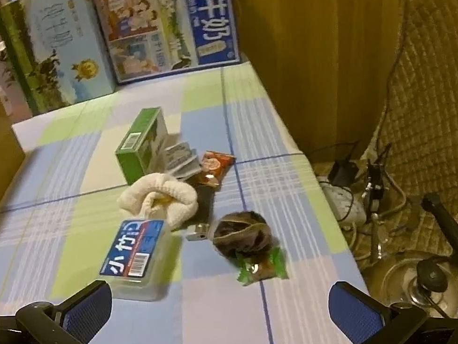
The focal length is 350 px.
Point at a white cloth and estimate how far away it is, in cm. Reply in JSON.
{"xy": [154, 196], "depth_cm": 37.4}
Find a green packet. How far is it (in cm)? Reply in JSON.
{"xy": [256, 268], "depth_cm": 31.9}
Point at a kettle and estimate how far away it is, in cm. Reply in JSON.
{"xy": [444, 285], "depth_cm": 38.0}
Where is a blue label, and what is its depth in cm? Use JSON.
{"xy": [128, 258], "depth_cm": 32.6}
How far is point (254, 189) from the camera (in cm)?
42.4
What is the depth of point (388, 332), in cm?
7.3
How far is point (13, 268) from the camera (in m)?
0.381
